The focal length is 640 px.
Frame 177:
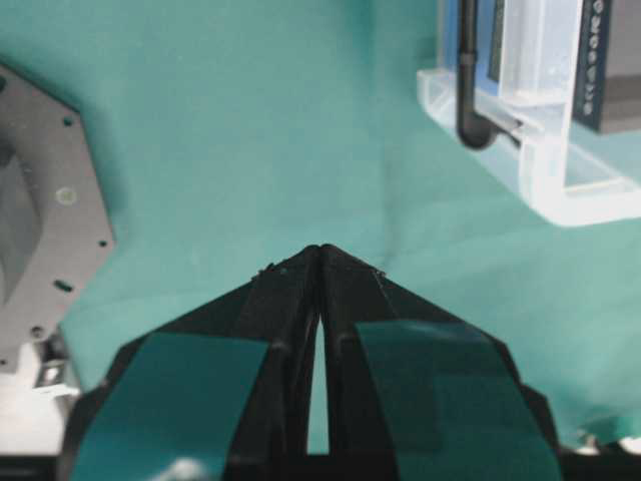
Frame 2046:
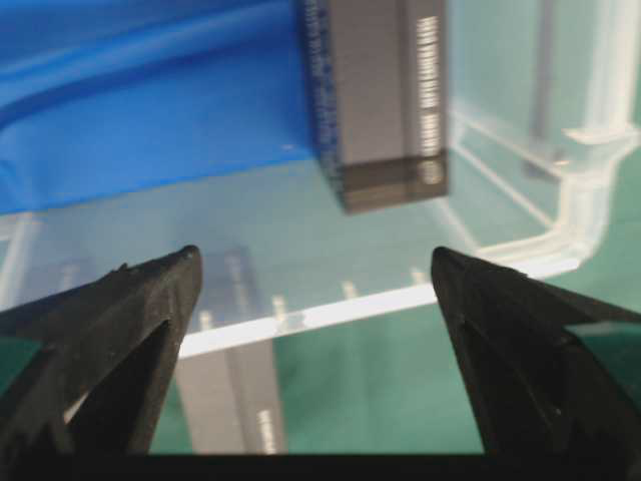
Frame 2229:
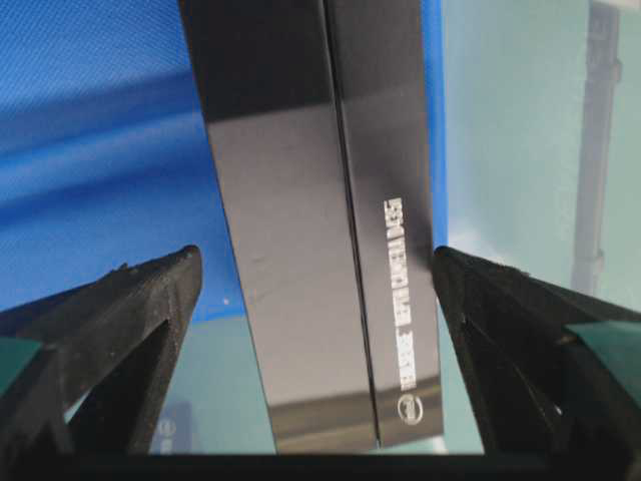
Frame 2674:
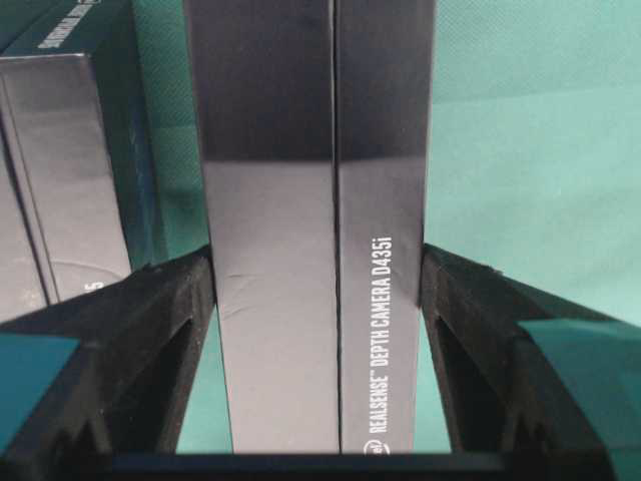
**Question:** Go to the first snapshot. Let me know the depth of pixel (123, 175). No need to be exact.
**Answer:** Estimated at 400 mm.

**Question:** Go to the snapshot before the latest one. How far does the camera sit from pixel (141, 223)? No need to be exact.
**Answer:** Depth: 250 mm.

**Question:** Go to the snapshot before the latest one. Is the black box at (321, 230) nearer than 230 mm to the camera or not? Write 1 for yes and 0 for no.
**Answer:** 1

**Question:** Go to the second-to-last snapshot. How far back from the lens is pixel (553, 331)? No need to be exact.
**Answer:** Around 101 mm.

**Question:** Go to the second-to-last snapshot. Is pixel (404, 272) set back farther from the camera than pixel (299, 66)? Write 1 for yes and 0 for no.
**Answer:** 1

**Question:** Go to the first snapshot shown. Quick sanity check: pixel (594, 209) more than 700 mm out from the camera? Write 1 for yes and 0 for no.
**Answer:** 0

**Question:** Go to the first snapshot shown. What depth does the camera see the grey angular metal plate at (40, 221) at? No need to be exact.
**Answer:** Around 396 mm.

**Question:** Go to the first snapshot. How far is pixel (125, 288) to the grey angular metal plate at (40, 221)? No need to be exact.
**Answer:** I'd say 73 mm.

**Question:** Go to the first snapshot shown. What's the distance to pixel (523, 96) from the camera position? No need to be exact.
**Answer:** 255 mm.

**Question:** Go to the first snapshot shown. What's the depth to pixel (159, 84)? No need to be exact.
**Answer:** That's 379 mm.

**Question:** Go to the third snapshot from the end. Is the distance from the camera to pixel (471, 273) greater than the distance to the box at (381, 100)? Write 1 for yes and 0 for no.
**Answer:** 0

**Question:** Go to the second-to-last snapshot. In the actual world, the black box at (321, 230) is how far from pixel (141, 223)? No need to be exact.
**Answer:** I get 112 mm.

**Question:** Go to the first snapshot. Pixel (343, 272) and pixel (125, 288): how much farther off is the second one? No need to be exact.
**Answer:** Pixel (125, 288) sits 299 mm further back.

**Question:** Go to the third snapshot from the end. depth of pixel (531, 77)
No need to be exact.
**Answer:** About 310 mm from the camera.

